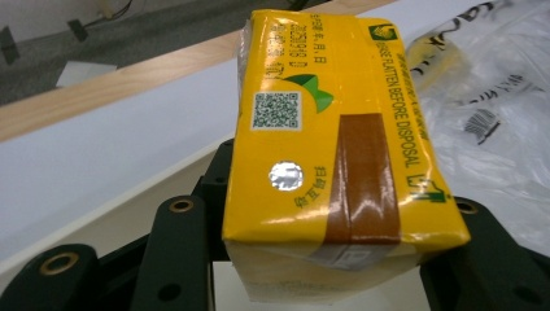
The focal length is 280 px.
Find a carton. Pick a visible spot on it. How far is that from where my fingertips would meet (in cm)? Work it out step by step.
Where the fingertips would meet: at (300, 171), depth ~ 11.2 cm
Carton: at (336, 130), depth ~ 7.0 cm
Ahead = object depth - fingertip depth = 7.0 - 11.2 = -4.2 cm
Right of the fingertips ~ 0.5 cm
Down from the fingertips ~ -1.3 cm
Straight-line distance = sqrt(ahead**2 + right**2 + down**2) = sqrt((-4.2)**2 + 0.5**2 + (-1.3)**2) = 4.4 cm
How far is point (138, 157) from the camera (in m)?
0.23
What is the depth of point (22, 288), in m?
0.05
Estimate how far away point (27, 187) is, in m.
0.21
